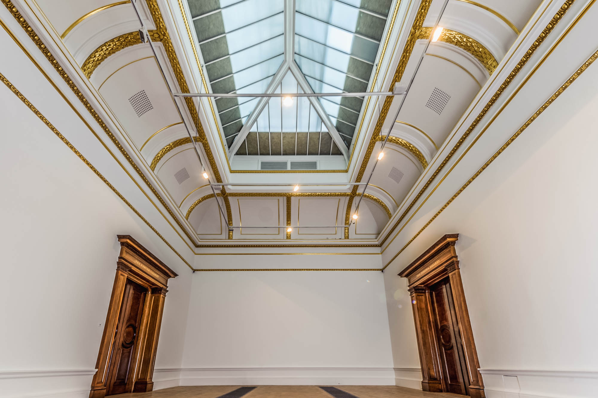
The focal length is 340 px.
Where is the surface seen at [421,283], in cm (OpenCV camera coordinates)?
(277, 191, 763)

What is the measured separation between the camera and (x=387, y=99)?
6.65 meters

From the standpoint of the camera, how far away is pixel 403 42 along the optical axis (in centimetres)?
541

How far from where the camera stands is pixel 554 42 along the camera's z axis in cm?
385

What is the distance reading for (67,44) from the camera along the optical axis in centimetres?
443

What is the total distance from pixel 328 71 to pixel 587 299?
6469 millimetres

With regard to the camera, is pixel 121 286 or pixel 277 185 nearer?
pixel 121 286

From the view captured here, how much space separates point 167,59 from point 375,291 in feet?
27.1

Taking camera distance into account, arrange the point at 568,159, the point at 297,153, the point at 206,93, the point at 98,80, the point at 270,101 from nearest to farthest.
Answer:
the point at 568,159, the point at 98,80, the point at 206,93, the point at 270,101, the point at 297,153

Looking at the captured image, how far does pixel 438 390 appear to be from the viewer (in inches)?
277

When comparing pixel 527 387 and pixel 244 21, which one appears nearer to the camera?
pixel 527 387

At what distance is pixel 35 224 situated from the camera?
3.97m

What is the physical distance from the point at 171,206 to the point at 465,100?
6.83 meters

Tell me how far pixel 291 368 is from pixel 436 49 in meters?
8.44

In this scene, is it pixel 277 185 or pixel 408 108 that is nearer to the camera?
pixel 408 108

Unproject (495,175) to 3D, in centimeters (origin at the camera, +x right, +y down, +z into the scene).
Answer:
(289, -34, 499)

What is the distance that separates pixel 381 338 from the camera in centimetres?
966

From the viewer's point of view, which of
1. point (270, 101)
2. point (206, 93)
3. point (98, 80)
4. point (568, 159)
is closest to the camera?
point (568, 159)

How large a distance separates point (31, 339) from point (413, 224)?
24.1ft

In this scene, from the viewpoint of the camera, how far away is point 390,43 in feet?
19.5

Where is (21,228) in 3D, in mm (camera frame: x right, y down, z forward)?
(-3081, 329, 3768)

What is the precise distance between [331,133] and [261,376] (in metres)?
7.04

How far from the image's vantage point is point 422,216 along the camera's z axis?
25.2 ft
